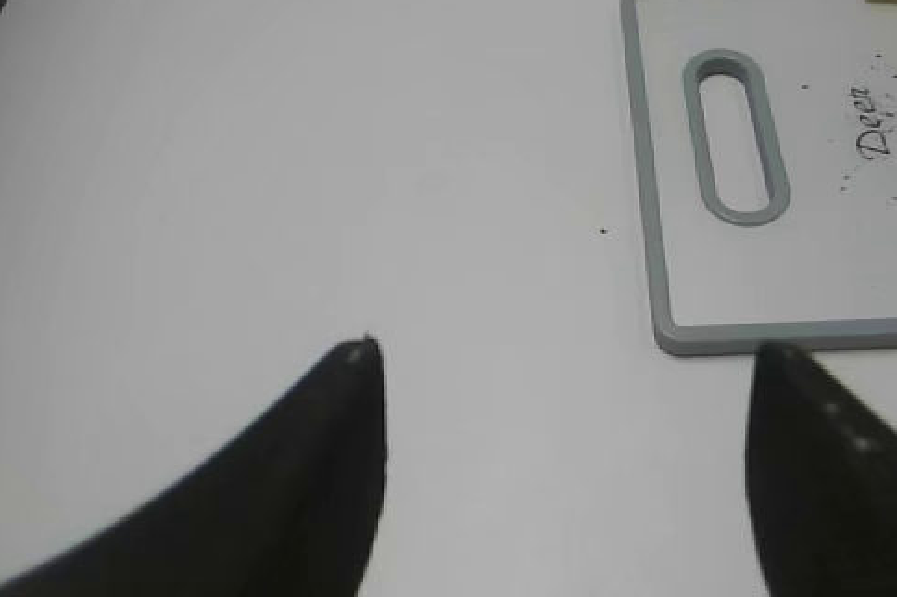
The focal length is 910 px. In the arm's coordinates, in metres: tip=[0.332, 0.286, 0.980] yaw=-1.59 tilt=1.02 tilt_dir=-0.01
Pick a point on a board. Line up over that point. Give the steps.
Board: pixel (844, 292)
Going straight down, the gripper lands: below the picture
Offset right in the picture ≈ 0.117 m
Offset up in the picture ≈ 0.146 m
Picture right, in the arm's axes = (cos(yaw), sin(yaw)) = (cos(-1.59), sin(-1.59)) = (-0.019, -1.000)
Picture up, in the arm's axes = (-sin(yaw), cos(yaw)) = (1.000, -0.019)
Move = offset right × picture right + offset up × picture up = 0.117 × (-0.019, -1.000) + 0.146 × (1.000, -0.019) = (0.144, -0.120) m
Goal = tip + move = (0.332, 0.286) + (0.144, -0.120) = (0.476, 0.166) m
Distance to move = √(0.144² + (-0.120)²) = 0.187 m
Already lined up (within 0.02 m)? 0.187 ≥ 0.02, so no
